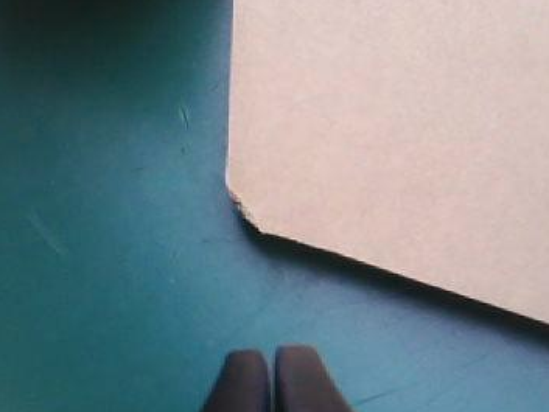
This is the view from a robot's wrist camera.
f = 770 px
### how far is the box at <486, 86> in front of gripper along the direction its pointing
Tell me briefly.
Looks like 12.5 cm.

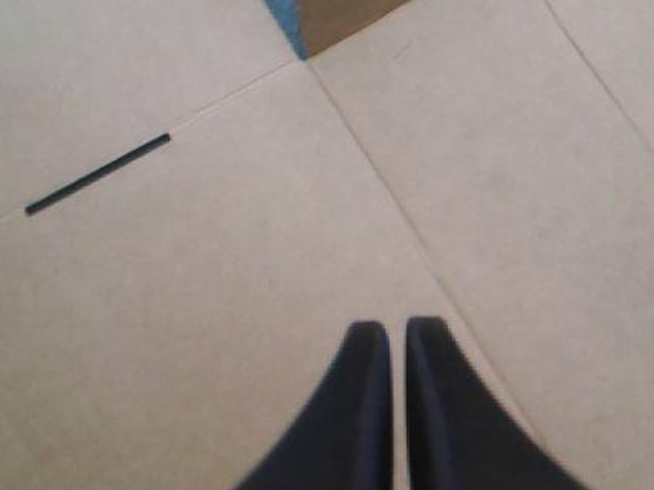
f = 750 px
### how far is the box at <593, 232> in front of gripper along the direction its pointing
Tell me briefly.
Looks like 18.3 cm.

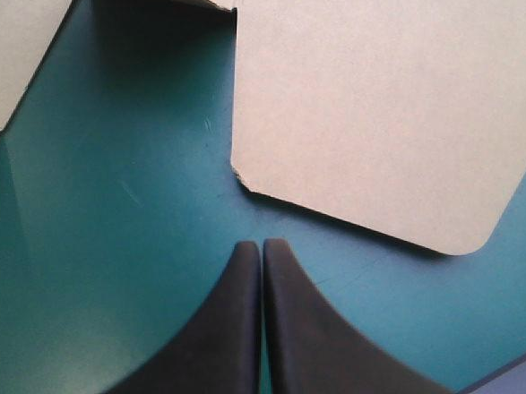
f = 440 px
### how far is the box at <375, 98> in front of gripper along the direction its pointing
Tell me briefly.
Looks like 13.3 cm.

